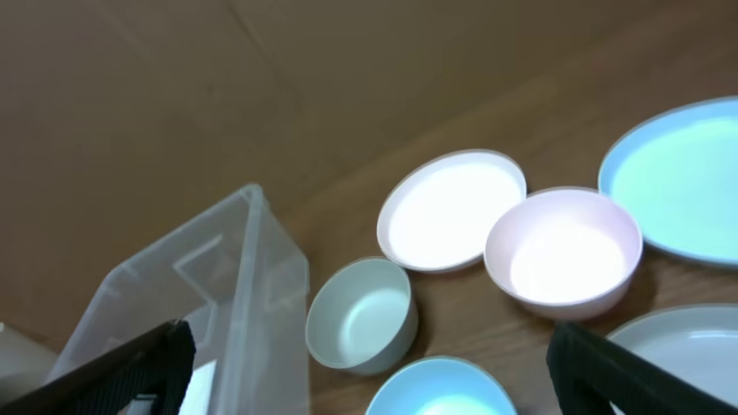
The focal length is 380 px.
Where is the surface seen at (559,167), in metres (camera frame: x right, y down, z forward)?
(0.218, -0.043, 0.417)

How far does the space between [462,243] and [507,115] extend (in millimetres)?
228

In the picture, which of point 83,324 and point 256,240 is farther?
point 83,324

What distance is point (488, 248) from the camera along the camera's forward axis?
0.343 meters

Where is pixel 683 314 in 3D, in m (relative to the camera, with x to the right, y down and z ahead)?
(0.221, 0.075, 0.258)

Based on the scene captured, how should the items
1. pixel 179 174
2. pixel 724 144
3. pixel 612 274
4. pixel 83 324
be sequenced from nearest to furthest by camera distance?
pixel 612 274 < pixel 724 144 < pixel 83 324 < pixel 179 174

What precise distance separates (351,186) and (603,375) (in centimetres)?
54.9

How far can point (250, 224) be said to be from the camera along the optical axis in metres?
0.406

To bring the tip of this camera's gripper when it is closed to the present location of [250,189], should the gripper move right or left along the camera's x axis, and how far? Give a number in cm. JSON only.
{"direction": "left", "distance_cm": 14.4}

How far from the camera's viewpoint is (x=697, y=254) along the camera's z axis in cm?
27.7

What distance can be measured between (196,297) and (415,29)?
50.9cm

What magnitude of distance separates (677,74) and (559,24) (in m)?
0.181

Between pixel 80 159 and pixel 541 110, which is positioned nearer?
pixel 541 110

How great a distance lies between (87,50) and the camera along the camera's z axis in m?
0.513

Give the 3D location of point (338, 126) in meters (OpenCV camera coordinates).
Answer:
(-0.045, -0.131, 0.614)

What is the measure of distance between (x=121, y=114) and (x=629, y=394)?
0.681 metres

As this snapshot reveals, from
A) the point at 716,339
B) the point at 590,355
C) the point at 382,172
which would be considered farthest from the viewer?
the point at 382,172

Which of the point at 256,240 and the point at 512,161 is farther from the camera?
the point at 512,161

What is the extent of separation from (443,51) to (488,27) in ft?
0.231

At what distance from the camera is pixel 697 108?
35.6cm

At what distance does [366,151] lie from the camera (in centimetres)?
64.6

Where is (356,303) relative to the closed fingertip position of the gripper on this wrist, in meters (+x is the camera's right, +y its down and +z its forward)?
(-0.010, 0.076, 0.330)

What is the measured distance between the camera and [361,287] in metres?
0.424

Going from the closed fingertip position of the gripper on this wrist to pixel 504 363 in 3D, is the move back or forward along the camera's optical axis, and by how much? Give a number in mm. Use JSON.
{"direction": "forward", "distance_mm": 210}

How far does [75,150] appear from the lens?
1.960 ft

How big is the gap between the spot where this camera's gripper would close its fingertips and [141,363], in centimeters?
4.9

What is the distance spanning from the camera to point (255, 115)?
0.592 metres
